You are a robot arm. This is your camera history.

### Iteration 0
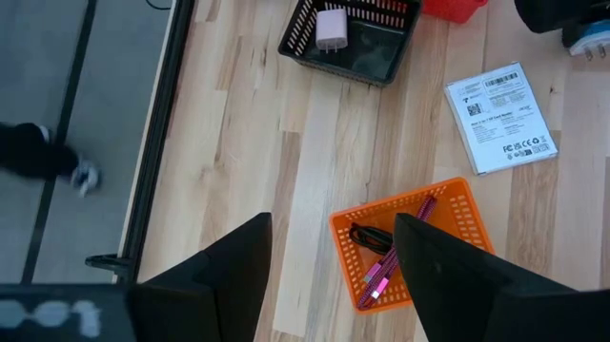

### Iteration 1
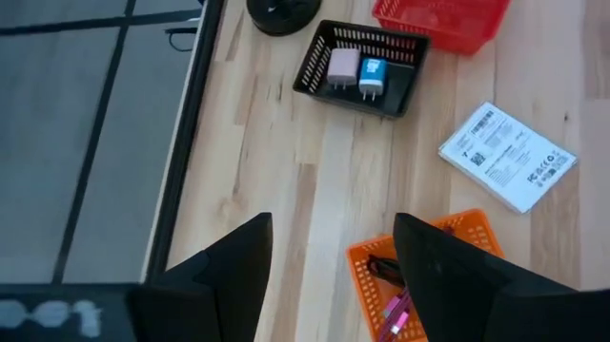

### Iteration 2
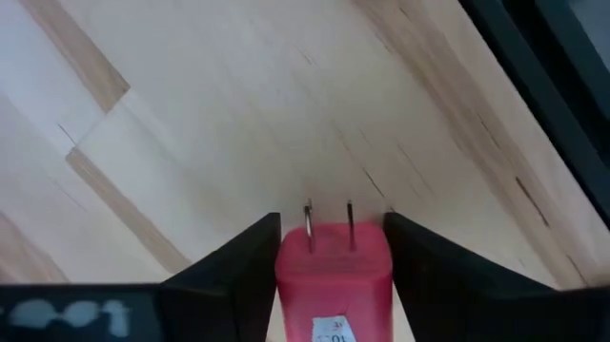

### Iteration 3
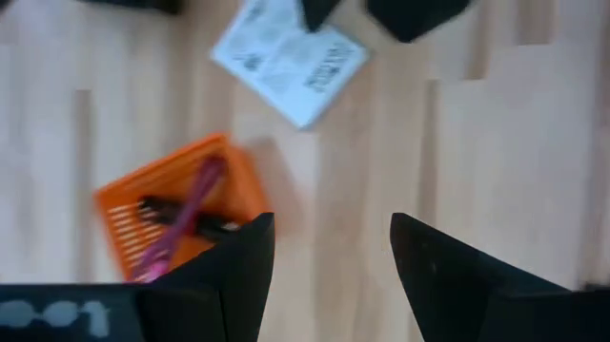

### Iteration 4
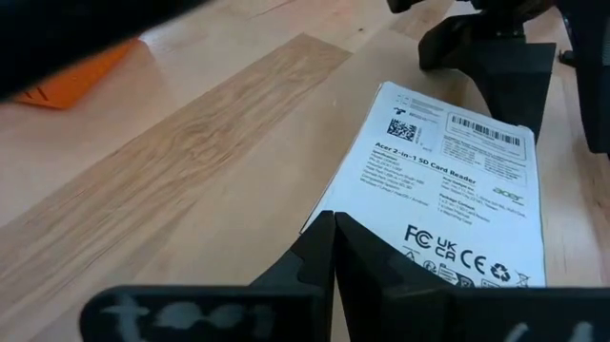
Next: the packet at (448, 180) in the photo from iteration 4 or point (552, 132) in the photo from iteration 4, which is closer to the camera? The packet at (448, 180) in the photo from iteration 4
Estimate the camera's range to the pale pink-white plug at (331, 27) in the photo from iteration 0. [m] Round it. ~0.42 meters
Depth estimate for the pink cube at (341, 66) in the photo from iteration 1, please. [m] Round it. ~0.44 meters
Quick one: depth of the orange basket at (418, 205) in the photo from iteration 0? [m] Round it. ~0.38 meters
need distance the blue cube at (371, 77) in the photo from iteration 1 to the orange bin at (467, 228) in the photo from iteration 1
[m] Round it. ~0.23 meters
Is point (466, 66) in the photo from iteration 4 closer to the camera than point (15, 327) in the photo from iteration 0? Nope
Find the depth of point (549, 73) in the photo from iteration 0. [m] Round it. ~0.37 meters
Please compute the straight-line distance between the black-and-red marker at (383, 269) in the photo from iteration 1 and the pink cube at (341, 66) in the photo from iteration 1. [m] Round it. ~0.28 meters
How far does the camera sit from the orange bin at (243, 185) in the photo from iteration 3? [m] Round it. ~0.25 meters
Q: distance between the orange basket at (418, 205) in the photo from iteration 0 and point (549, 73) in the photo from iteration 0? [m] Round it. ~0.23 meters
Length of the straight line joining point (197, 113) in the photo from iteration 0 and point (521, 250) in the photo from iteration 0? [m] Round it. ~0.48 meters
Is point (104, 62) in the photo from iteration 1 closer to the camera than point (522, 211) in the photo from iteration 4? Nope
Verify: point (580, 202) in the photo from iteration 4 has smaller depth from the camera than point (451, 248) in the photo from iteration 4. Nope
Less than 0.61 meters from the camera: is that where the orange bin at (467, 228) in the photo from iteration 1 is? Yep
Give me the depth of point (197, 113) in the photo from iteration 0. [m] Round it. ~0.49 meters
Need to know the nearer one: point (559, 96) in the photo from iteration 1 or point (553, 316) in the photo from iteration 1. Point (553, 316) in the photo from iteration 1
